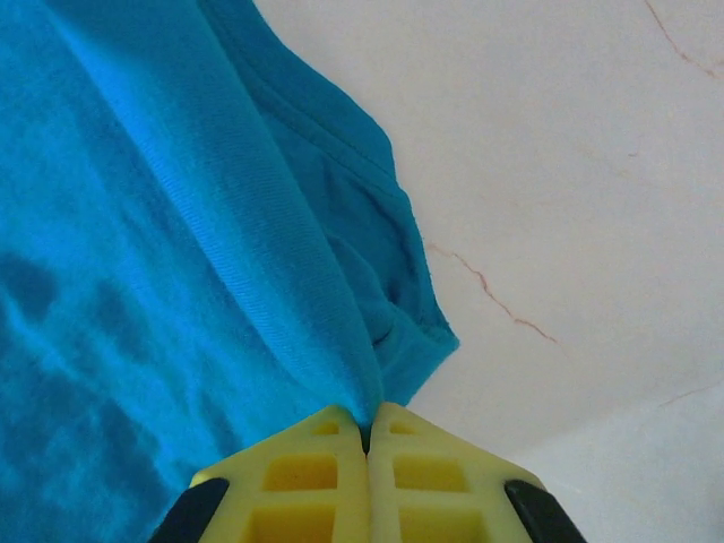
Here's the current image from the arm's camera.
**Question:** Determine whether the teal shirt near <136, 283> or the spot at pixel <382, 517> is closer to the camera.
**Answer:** The spot at pixel <382, 517> is nearer.

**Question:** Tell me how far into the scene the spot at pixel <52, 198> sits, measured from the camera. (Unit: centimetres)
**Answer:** About 13.0 cm.

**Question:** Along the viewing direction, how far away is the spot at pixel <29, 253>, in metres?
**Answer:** The camera is 0.128 m from the spot at pixel <29, 253>.

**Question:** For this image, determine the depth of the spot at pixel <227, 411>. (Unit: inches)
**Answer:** 5.4 in from the camera.

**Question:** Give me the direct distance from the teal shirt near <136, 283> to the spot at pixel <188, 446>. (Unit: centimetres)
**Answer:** About 5.3 cm apart.

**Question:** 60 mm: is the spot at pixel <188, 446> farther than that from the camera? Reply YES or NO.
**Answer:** YES

